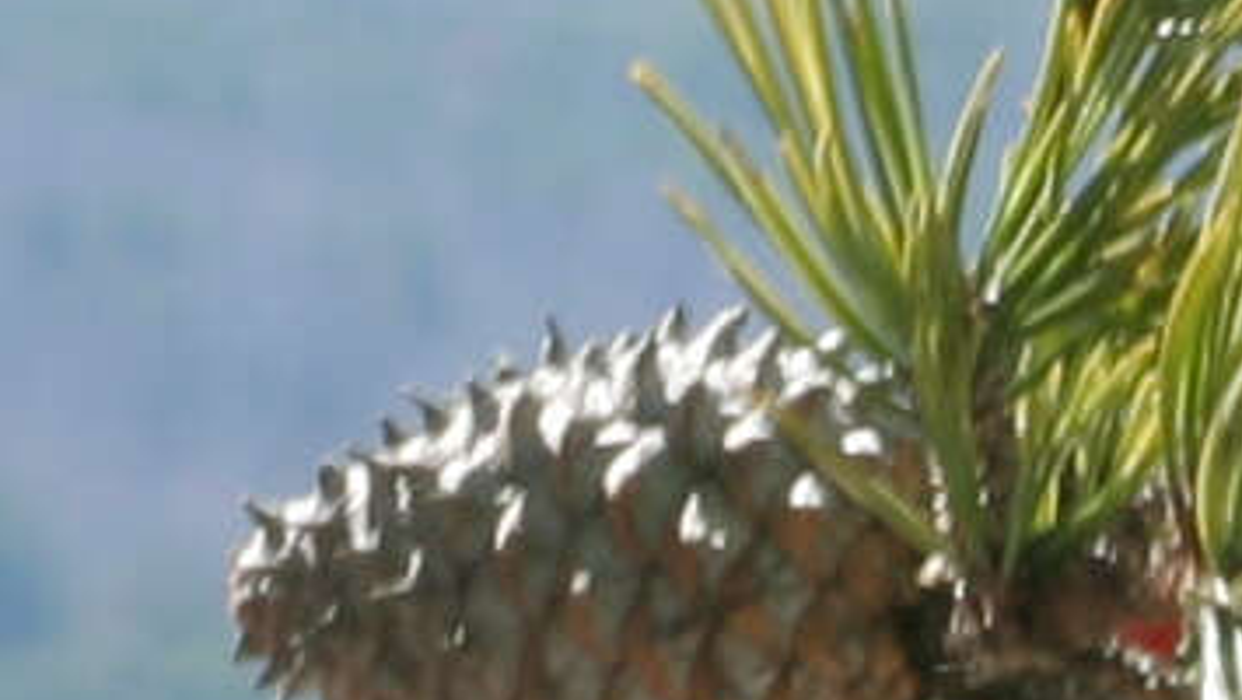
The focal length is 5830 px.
The pine cone located at <603, 586> has a depth from the camera of 0.678 m.
